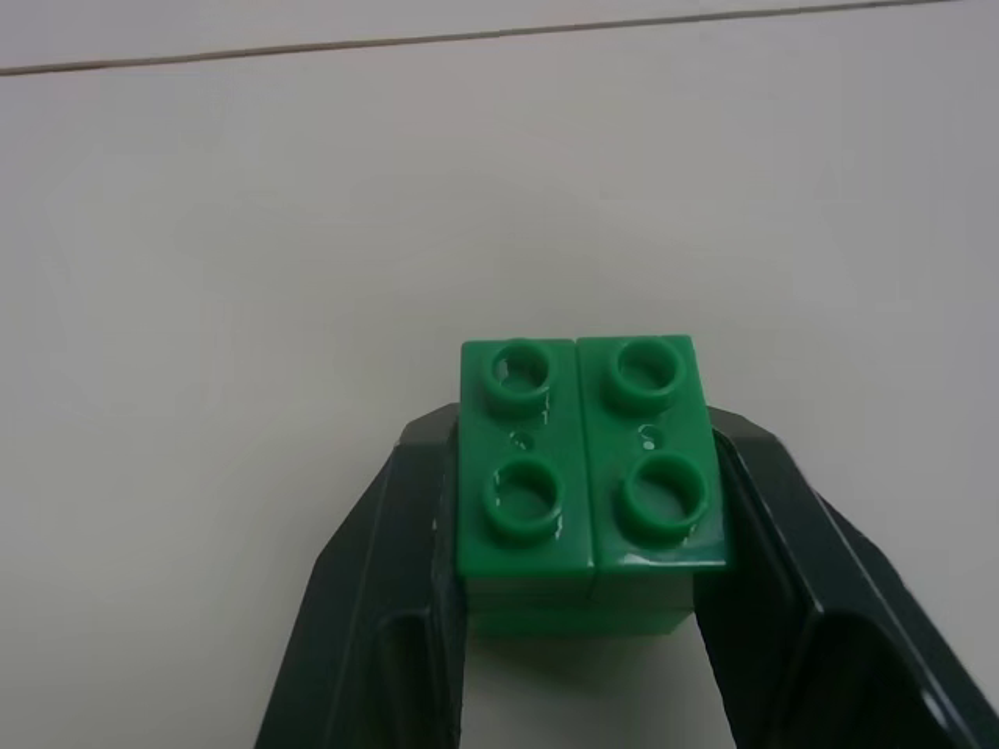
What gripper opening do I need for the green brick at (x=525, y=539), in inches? 0.6
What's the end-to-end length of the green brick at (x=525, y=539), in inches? 1.3
